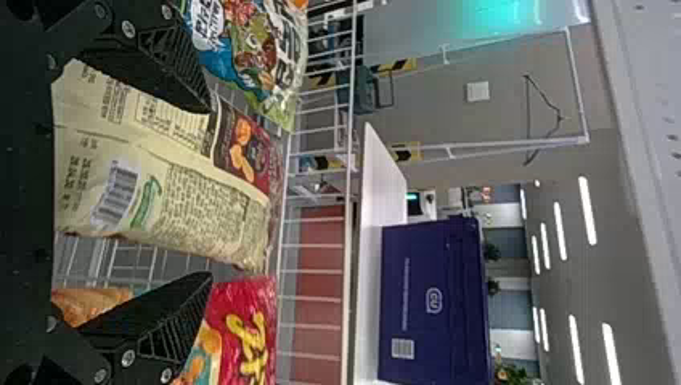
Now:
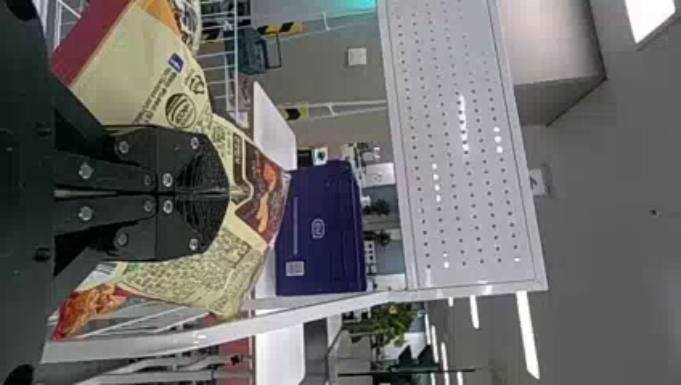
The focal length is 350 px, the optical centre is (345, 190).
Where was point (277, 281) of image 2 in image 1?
[379, 364]
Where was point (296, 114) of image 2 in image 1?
[406, 155]
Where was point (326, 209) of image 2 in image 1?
[445, 277]
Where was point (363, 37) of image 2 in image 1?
[488, 69]
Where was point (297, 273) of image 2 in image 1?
[406, 355]
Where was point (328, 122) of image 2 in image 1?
[444, 165]
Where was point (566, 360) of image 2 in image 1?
out of view
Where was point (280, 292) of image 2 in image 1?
[383, 377]
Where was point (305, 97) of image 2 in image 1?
[418, 136]
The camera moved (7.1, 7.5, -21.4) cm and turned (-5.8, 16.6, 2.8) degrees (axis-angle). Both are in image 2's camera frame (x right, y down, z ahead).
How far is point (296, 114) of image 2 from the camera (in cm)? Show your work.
Same point in image 1: (406, 155)
Lens distortion: small
With the camera's turn undone = (406, 155) rotated by (5.8, -16.6, -2.8) degrees = (301, 118)
Disparity in x = 301 - 296 = 5 px, too small to triangulate
Depth: about 240.0 cm
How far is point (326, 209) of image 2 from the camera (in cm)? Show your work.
Same point in image 1: (445, 277)
Lens distortion: small
With the camera's turn undone = (445, 277) rotated by (5.8, -16.6, -2.8) degrees = (343, 235)
Disparity in y = 235 - 209 = 26 px
Pixels from centre = 235 - 190 = 45 px
Depth = (focal length * move down - pixels from centre * move ahead) / disparity = (350 * 7.5 - 45 * (-21.4)) / 26 = (2625 - (-963)) / 26 = 3588 / 26 = 138.0 cm
